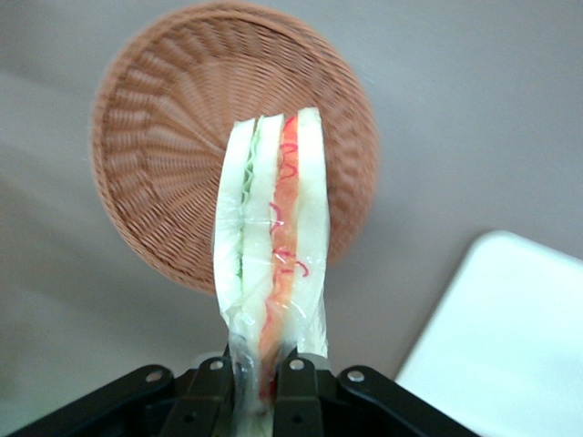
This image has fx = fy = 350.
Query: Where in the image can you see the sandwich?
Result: 271,231
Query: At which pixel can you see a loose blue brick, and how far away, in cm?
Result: This image doesn't seem to have a loose blue brick in it.
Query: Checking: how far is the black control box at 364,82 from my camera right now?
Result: There isn't a black control box in this view.
